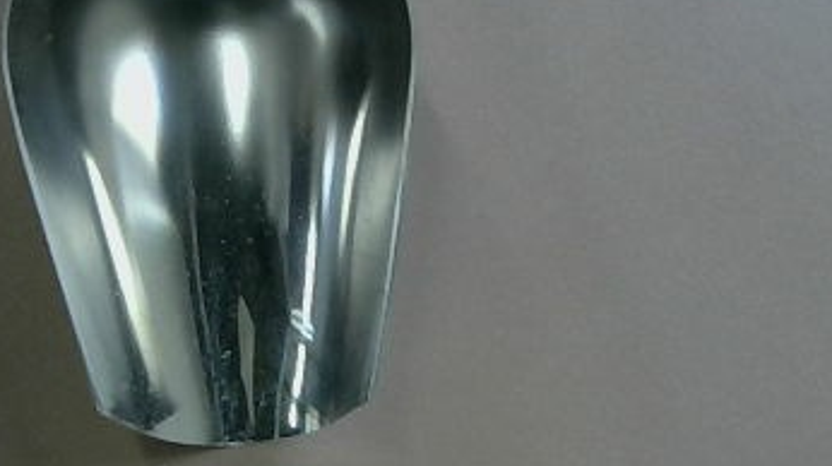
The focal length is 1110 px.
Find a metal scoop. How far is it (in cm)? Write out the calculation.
Location: (208, 25)
Edges: (6, 72), (409, 72)
Apparent span = 409 − 6 = 403 px
Real span ≈ 9.5 cm
Depth = focal length × real span ÷ apparent span = 1110 × 9.5 ÷ 403 = 26.2 cm
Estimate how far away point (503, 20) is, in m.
0.308
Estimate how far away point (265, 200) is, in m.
0.271
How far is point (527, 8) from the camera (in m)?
0.309
